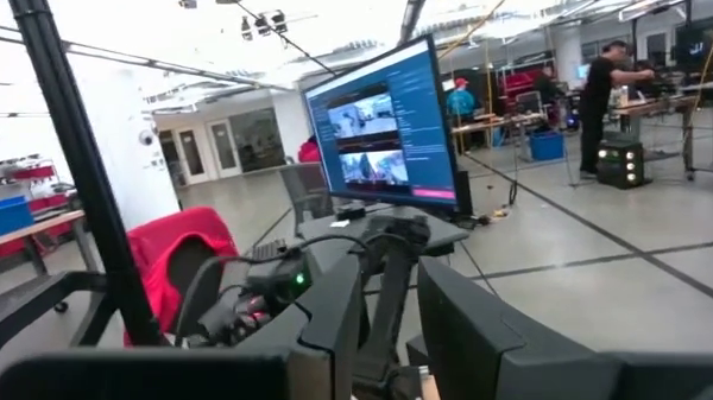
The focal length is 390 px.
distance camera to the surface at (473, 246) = 358 centimeters.
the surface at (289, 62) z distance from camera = 513 centimeters.
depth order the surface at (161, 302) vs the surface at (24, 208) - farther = The surface at (24, 208).
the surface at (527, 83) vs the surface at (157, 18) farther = The surface at (527, 83).
